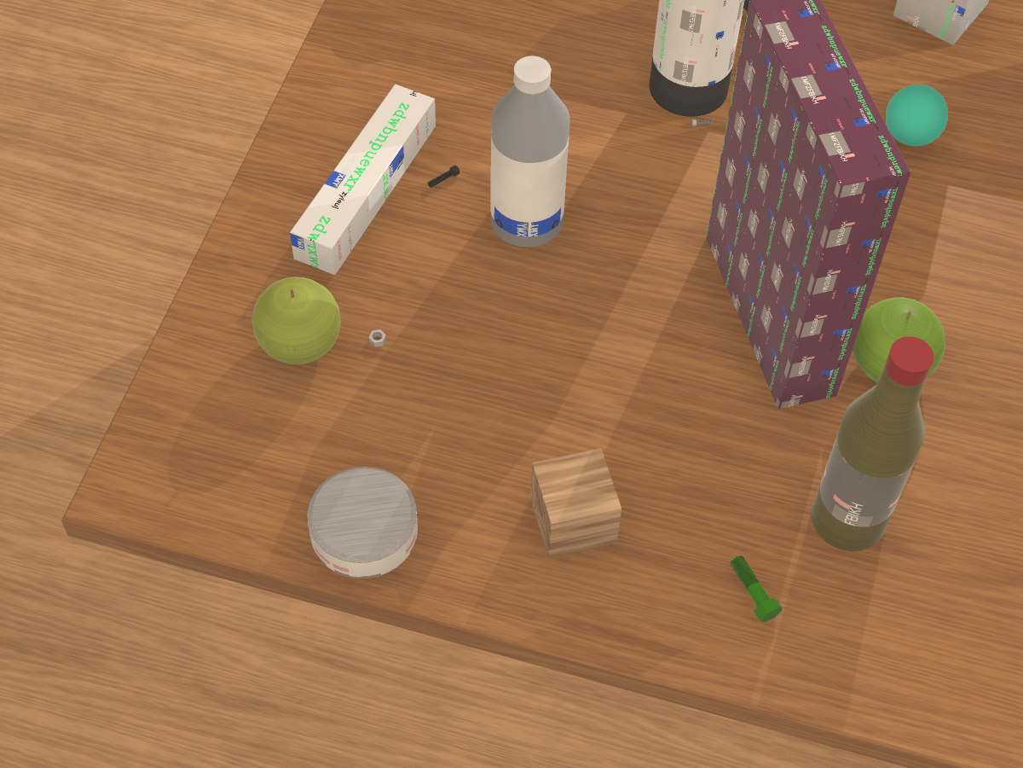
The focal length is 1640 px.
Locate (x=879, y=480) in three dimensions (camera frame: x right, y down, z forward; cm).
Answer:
(27.1, 7.1, 120.7)

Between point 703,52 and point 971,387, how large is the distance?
0.385 metres

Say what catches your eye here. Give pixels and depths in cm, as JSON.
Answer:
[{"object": "bottle", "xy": [528, 158], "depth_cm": 136.5}, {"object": "box", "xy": [802, 198], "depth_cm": 121.2}]

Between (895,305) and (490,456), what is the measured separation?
0.356 metres

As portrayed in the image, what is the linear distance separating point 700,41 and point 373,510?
0.531 meters

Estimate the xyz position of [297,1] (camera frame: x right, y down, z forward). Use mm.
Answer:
(-354, -634, 2714)

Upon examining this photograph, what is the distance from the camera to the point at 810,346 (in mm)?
1302

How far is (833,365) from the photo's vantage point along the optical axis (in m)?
1.336

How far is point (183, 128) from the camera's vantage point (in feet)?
8.379

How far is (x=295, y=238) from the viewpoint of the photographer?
4.670 ft

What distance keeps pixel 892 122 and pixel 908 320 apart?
25.7cm

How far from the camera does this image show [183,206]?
8.092ft

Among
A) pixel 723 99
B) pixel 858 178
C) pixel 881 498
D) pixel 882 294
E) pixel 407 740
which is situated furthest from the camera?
pixel 407 740

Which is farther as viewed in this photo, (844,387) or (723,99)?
(723,99)

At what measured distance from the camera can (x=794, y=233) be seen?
1.245m

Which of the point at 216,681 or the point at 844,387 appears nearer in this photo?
the point at 844,387

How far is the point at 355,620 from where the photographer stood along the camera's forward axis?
209.3cm

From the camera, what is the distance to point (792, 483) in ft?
4.372
